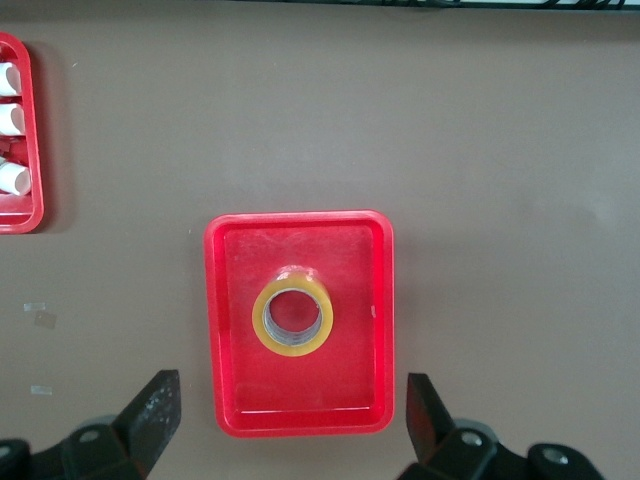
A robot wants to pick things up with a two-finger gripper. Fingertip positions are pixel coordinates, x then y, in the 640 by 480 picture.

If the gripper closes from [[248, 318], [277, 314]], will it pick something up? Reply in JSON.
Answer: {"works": true}

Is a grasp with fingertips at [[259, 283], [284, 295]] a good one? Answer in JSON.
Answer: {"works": true}

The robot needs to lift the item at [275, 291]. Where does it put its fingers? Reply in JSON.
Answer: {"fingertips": [[249, 301], [277, 307]]}

